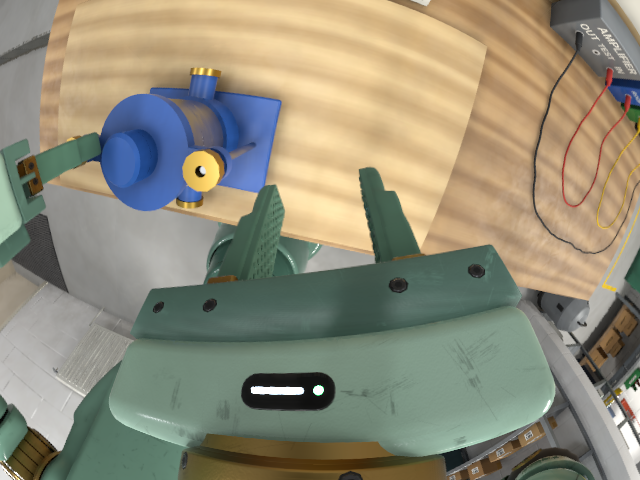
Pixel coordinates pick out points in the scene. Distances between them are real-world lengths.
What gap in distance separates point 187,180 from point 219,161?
2.8 cm

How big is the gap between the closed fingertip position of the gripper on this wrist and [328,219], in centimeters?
21.1

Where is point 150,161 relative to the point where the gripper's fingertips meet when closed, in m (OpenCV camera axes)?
(-0.133, -0.033, 0.018)

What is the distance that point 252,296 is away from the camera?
66 millimetres

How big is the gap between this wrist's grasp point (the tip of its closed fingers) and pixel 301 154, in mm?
189

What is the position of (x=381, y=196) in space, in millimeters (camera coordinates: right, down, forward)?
(27, -19, 112)

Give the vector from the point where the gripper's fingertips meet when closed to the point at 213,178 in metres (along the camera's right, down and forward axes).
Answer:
(-0.074, -0.014, 0.017)

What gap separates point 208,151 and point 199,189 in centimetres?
2.8

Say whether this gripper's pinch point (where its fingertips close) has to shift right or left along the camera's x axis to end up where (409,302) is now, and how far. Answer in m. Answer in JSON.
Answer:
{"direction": "right", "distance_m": 0.020}

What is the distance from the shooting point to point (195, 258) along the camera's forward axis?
4.595 feet

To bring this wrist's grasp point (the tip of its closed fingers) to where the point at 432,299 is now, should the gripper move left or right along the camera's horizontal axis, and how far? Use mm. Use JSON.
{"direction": "right", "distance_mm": 25}

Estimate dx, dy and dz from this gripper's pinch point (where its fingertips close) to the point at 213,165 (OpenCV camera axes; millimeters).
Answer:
(-73, -22, 13)

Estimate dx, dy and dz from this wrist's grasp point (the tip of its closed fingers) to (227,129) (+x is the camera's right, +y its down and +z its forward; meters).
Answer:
(-0.101, -0.092, 0.106)

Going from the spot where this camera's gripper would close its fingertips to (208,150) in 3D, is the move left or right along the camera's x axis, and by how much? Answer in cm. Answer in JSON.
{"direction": "left", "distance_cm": 7.8}

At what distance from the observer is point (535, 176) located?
32.6cm

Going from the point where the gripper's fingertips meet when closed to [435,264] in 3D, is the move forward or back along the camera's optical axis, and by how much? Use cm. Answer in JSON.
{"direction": "back", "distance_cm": 8.8}

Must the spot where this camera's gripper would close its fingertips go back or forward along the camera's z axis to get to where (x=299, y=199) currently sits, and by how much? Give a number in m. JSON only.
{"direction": "forward", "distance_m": 0.197}

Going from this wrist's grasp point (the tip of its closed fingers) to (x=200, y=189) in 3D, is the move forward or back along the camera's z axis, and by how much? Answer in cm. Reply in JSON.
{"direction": "forward", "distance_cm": 2.1}

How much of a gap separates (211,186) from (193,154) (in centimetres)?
2.6

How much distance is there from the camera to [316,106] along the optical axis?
0.291 metres
